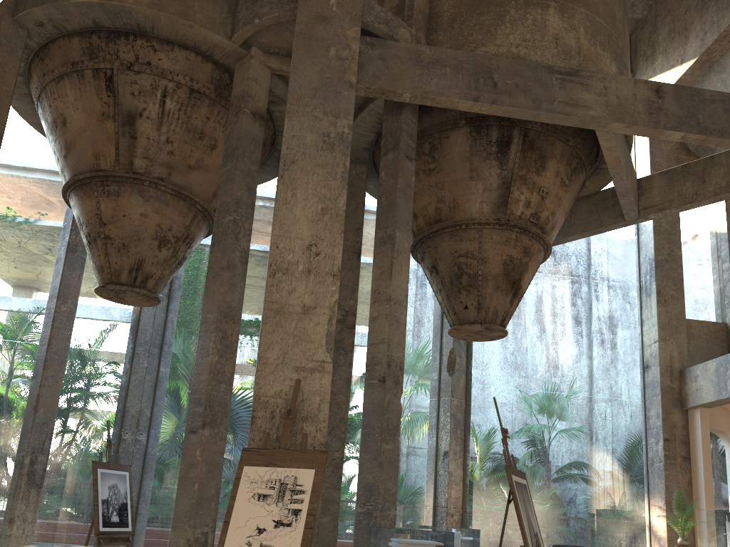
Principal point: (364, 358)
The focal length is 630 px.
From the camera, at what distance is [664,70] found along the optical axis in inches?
478

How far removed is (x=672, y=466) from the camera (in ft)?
35.9

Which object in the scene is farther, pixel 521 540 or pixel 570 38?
pixel 521 540

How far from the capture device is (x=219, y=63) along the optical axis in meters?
7.68

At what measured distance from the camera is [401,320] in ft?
23.1

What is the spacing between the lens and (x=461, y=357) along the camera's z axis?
11.3 metres

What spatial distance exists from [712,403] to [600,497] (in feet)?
135

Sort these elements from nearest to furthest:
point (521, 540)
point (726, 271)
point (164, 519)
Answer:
1. point (726, 271)
2. point (164, 519)
3. point (521, 540)

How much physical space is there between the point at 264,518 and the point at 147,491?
31.5m

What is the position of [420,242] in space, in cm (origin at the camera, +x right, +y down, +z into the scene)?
(77, -162, 876)

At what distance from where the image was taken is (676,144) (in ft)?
41.5

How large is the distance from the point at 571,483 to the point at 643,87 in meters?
47.0

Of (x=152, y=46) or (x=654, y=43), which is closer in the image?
(x=152, y=46)

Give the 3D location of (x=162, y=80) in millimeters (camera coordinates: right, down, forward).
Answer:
(-2407, -3302, 7435)

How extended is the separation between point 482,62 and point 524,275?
2.74 m

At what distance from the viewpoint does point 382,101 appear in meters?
8.16

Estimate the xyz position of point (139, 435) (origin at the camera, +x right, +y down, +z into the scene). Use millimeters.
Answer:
(-3679, 1263, 10215)

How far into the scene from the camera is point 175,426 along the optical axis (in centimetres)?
3783

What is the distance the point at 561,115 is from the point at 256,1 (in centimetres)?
373

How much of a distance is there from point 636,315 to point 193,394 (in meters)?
54.1

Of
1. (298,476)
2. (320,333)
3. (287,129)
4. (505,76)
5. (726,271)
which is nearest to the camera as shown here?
(298,476)

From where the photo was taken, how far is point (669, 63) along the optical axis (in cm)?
1200

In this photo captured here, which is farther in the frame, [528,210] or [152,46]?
[528,210]
